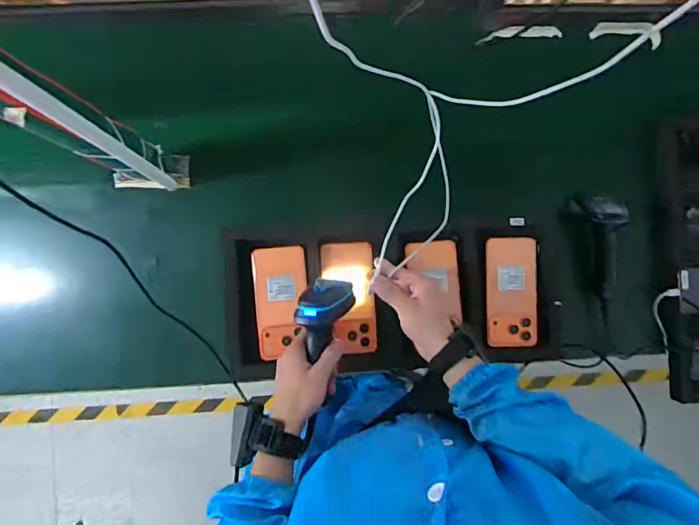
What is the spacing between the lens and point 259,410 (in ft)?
1.82

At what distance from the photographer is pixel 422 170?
609 millimetres

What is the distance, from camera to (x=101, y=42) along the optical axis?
59.4cm

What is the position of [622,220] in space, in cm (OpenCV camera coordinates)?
(44.0, -6.8, 69.9)

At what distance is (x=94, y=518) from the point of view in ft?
4.73

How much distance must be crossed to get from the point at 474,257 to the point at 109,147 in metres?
0.52

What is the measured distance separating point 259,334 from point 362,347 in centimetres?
15.2

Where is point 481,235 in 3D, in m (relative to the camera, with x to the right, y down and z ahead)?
(0.197, -0.040, 0.656)

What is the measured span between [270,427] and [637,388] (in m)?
1.72

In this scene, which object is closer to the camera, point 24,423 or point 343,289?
point 343,289

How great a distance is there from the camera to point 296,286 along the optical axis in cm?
67.2

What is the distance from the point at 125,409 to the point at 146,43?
1.26m

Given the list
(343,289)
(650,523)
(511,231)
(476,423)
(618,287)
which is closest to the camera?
(650,523)

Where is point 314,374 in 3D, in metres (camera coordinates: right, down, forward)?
(-0.040, 0.130, 0.525)

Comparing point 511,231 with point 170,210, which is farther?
point 170,210

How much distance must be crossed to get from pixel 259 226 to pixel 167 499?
1.28m

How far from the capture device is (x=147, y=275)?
2.541 ft

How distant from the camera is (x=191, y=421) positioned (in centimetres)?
156.9

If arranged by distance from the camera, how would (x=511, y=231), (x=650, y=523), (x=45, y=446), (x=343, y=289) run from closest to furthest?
1. (x=650, y=523)
2. (x=343, y=289)
3. (x=511, y=231)
4. (x=45, y=446)

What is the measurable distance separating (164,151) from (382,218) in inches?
14.79

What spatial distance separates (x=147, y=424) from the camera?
1520mm

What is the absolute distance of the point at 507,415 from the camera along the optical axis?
460 millimetres

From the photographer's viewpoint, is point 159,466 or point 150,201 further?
point 159,466
